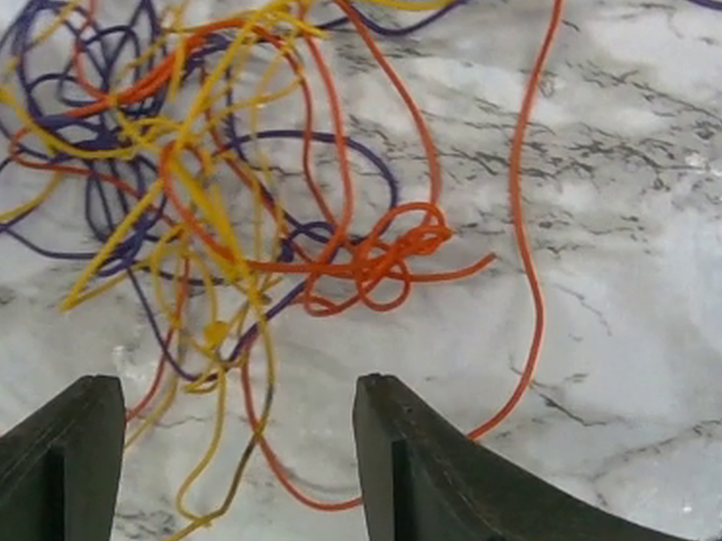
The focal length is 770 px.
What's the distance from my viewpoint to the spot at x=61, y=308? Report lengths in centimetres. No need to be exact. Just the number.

25

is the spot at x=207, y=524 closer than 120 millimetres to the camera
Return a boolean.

false

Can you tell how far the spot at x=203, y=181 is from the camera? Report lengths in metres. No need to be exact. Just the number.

0.23

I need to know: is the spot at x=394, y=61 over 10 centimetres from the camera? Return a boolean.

true

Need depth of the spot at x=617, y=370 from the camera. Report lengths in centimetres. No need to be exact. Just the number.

22

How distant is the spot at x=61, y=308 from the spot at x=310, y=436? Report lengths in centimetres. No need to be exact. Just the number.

9

